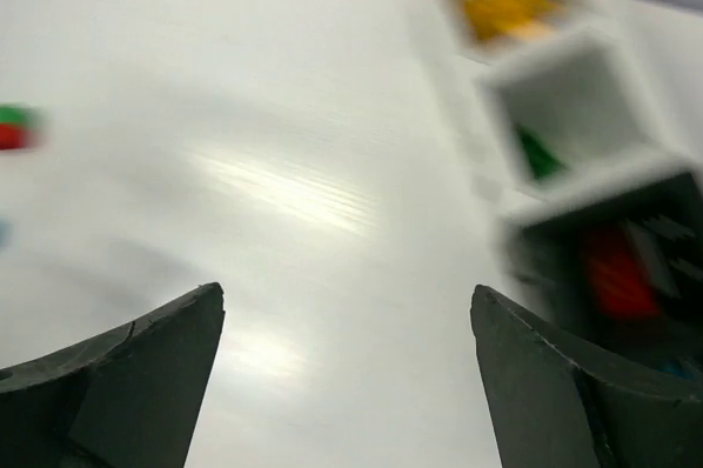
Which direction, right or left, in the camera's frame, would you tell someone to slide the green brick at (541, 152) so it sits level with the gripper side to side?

left

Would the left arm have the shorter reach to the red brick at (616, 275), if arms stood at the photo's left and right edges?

no

